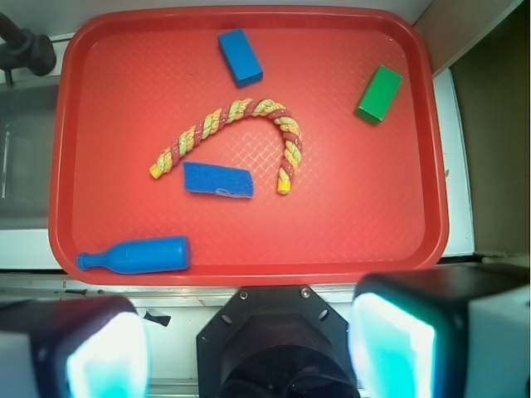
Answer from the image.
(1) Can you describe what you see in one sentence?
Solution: A red tray holds a twisted multicoloured rope-like item, a blue bottle, a blue block, a green block and a flat blue piece that looks like a sponge or cloth, with parts of a gripper at the bottom of the view.
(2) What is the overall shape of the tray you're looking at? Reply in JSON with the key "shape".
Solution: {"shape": "rectangle with rounded corners"}
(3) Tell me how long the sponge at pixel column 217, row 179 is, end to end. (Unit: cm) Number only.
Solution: 7
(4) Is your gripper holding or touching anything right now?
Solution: No, my gripper is open and doesn't appear to be holding or touching anything.
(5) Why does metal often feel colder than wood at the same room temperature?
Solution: Metal conducts heat away from your skin faster than wood does.
